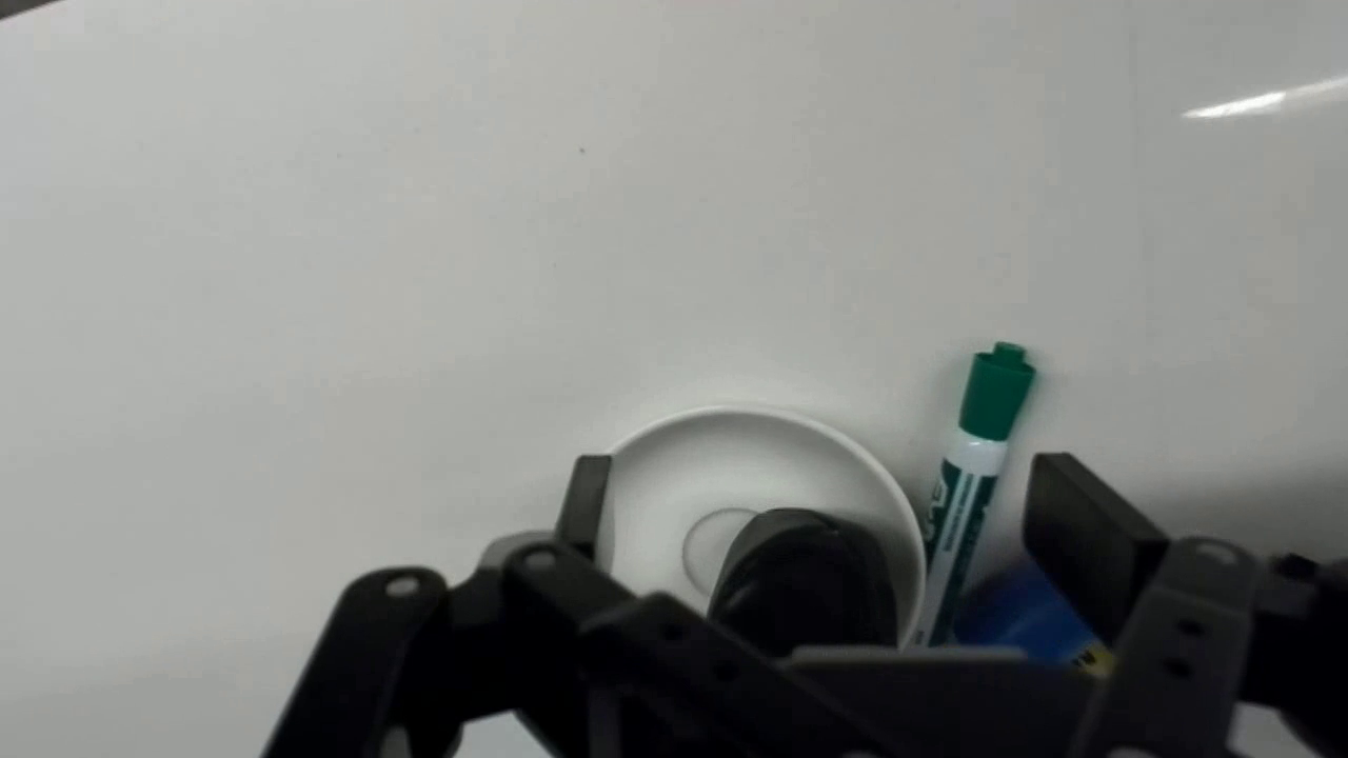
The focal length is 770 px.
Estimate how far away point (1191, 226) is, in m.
0.220
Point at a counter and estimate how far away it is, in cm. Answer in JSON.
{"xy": [316, 263], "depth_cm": 25.3}
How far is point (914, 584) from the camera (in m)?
0.245
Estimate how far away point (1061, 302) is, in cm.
23.0
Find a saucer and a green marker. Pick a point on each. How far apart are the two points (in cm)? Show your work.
Saucer: at (653, 496), depth ≈ 25.6 cm
Green marker: at (960, 505), depth ≈ 23.8 cm
Offset in the image plane ≈ 9.5 cm
Depth offset = 25.6 − 23.8 = 1.8 cm
Total distance = √(offset in the image plane² + depth offset²) = √(9.5² + 1.8²) = 9.7 cm
